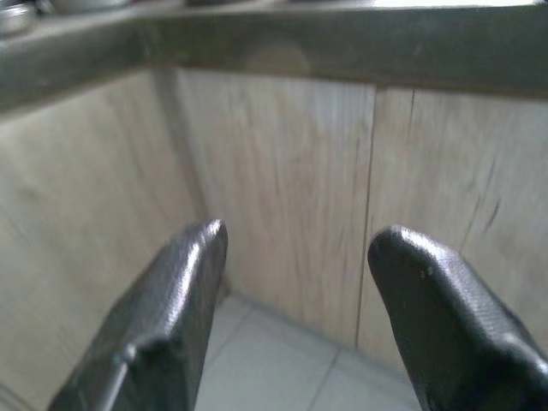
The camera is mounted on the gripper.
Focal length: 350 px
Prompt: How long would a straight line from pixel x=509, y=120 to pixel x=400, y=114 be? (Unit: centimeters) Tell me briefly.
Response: Straight-line distance, pixel x=509, y=120 to pixel x=400, y=114: 12.3 centimeters.

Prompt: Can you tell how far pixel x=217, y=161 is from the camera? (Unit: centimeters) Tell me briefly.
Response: In camera coordinates, pixel x=217, y=161 has a depth of 72.6 centimeters.

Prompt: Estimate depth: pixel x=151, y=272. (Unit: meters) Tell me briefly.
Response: The z-distance from the camera to pixel x=151, y=272 is 0.071 meters.

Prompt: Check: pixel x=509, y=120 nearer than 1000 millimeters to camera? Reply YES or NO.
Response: YES

